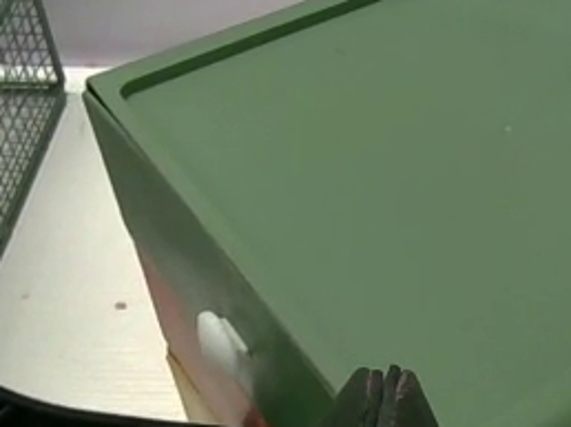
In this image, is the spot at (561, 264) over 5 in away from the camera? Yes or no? Yes
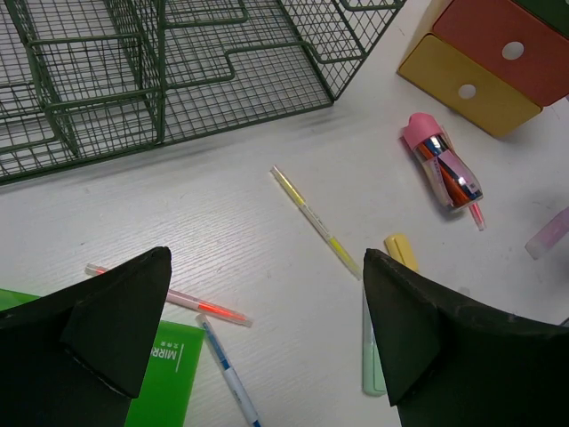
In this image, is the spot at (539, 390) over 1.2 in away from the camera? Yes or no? Yes
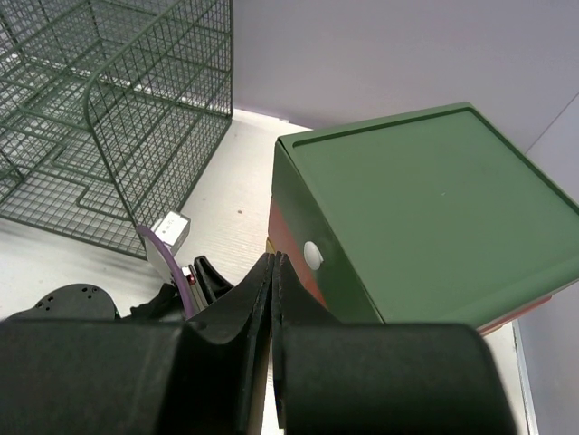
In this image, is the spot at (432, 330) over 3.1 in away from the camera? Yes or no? No
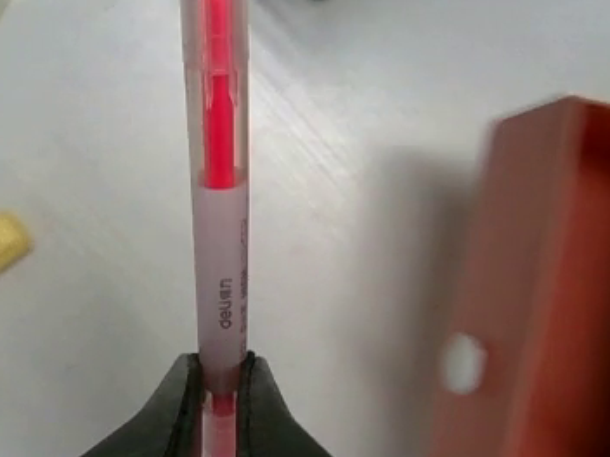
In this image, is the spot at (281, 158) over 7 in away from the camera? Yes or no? Yes
